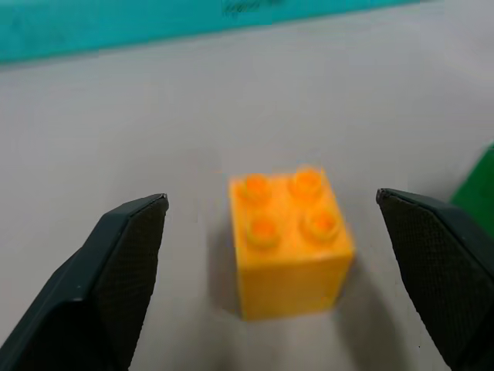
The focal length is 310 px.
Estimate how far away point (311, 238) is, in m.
0.087
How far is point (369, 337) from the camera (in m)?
0.099
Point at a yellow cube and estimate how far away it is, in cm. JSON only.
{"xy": [290, 243], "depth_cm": 8.7}
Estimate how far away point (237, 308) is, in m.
0.107
